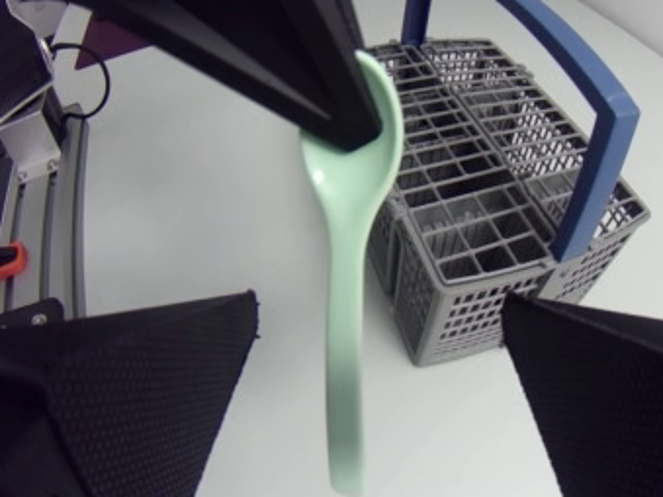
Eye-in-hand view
So how far away from us is the surface at column 550, row 296 in this picture? Roughly is fine.
0.24 meters

Of the surface at column 300, row 45 and the blue handle at column 577, row 51, is the latter farther from the camera?
yes

What is the distance between the camera and the pale green plastic spoon at column 347, row 290? Roughly is fine.
0.10 meters

